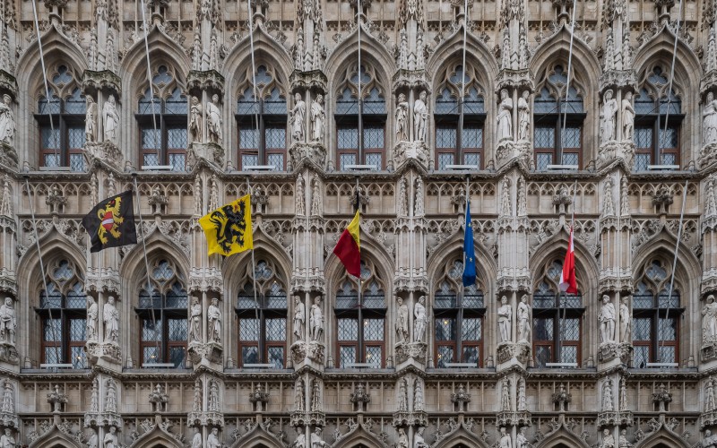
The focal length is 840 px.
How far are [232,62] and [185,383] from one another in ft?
34.5

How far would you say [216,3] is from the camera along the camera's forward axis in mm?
27656

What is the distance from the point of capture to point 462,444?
25875 mm

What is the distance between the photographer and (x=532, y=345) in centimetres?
2667

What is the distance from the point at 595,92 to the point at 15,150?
62.0ft

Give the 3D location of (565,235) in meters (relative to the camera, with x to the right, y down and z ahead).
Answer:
(6.55, 0.35, 26.66)

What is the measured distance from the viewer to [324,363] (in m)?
26.0

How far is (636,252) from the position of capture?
26594 mm

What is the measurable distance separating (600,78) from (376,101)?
7.28 metres

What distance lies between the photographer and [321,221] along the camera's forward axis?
26.5 m

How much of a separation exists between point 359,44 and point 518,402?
1242 cm

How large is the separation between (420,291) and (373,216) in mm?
2884

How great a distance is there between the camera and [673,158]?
91.7 feet

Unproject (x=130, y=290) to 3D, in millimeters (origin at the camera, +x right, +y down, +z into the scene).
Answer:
(-7276, 2130, 26953)

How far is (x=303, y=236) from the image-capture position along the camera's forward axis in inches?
1035

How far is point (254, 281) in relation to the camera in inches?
1052

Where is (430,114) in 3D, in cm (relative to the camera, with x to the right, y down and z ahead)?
(237, -360, 2772)

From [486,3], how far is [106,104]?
42.1ft
